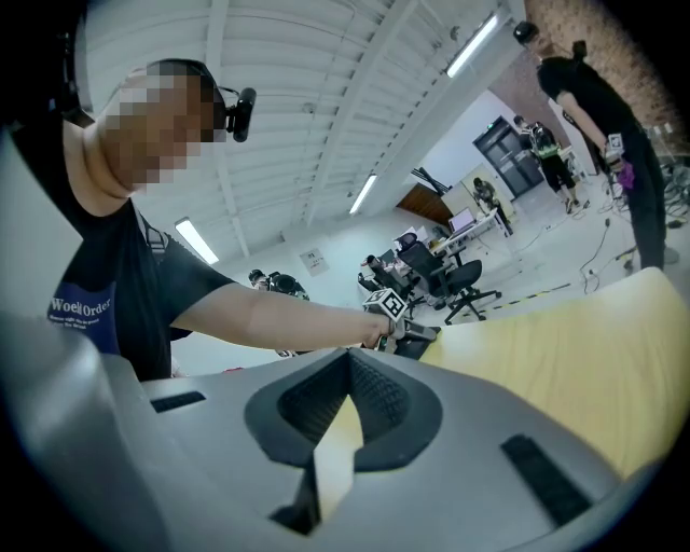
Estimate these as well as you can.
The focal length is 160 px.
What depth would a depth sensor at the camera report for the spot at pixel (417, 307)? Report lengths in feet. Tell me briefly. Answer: 9.0 ft from the camera.
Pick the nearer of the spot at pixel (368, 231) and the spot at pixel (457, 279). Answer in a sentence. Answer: It looks like the spot at pixel (457, 279) is nearer.
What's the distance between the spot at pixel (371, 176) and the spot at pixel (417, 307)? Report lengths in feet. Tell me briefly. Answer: ~8.5 ft
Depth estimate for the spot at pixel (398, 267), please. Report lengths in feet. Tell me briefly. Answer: 8.6 ft from the camera.
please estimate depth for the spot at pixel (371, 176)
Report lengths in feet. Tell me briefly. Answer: About 9.2 ft from the camera.
